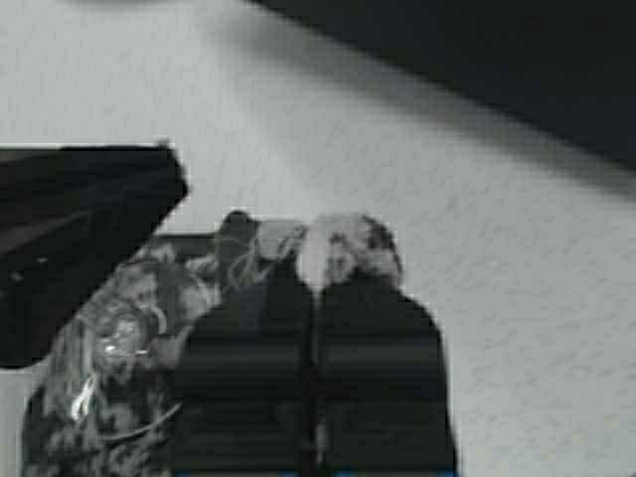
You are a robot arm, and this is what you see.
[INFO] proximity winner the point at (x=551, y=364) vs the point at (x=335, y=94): The point at (x=551, y=364)
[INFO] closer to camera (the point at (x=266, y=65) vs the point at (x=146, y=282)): The point at (x=146, y=282)
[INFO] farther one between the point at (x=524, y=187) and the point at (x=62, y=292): The point at (x=524, y=187)
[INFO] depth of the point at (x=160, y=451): 252 millimeters
